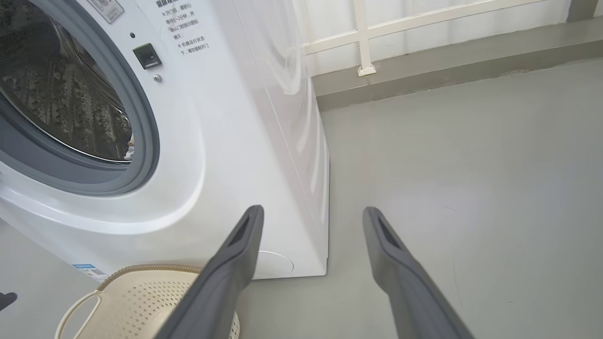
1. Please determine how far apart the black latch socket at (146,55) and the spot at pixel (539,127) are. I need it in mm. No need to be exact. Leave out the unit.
865
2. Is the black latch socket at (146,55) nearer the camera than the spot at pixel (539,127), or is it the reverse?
black latch socket at (146,55)
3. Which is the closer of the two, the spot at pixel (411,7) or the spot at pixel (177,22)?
spot at pixel (177,22)
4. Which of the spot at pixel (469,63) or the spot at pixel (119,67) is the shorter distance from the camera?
spot at pixel (119,67)
